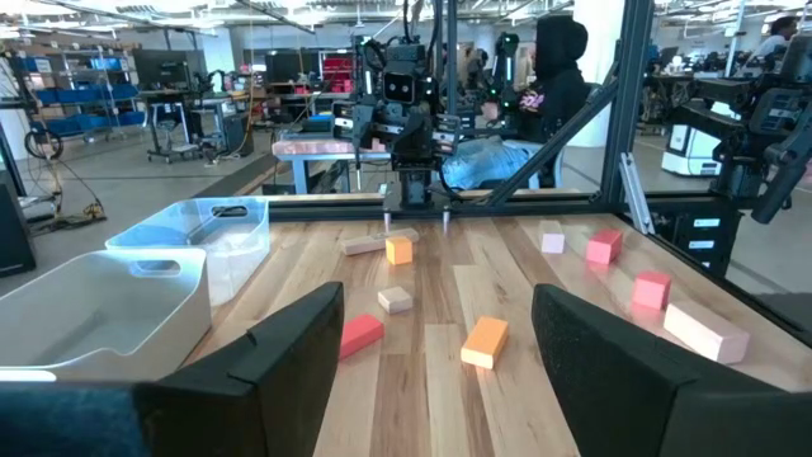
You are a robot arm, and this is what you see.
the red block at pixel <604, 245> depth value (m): 0.55
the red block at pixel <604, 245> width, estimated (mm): 46
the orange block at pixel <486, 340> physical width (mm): 30
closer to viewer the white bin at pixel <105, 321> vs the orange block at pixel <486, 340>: orange block
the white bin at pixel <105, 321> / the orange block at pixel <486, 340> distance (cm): 40
